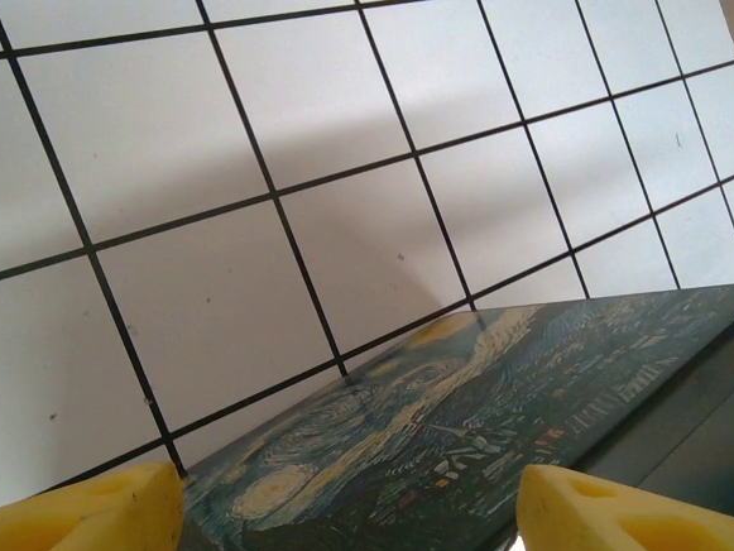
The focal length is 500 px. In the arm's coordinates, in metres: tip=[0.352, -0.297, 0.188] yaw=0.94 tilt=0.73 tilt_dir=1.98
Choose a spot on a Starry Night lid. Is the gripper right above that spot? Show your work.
Starry Night lid: at (446, 418)
Spot straight below the gripper: (204, 420)
Error right in the picture ≈ 0.060 m
Error up in the picture ≈ 0.008 m
Picture right, in the arm's axes = (cos(yaw), sin(yaw)) = (cos(0.94), sin(0.94)) = (0.590, 0.808)
Picture up, in the arm's axes = (-sin(yaw), cos(yaw)) = (-0.808, 0.590)
Move = error right · picture right + error up · picture up = 0.060 · (0.590, 0.808) + 0.008 · (-0.808, 0.590) = (0.029, 0.053) m
Target = tip + move = (0.352, -0.297) + (0.029, 0.053) = (0.381, -0.244) m
Distance to move = √(0.029² + 0.053²) = 0.060 m
Lined up (within 0.02 m)? 0.060 ≥ 0.02, so no
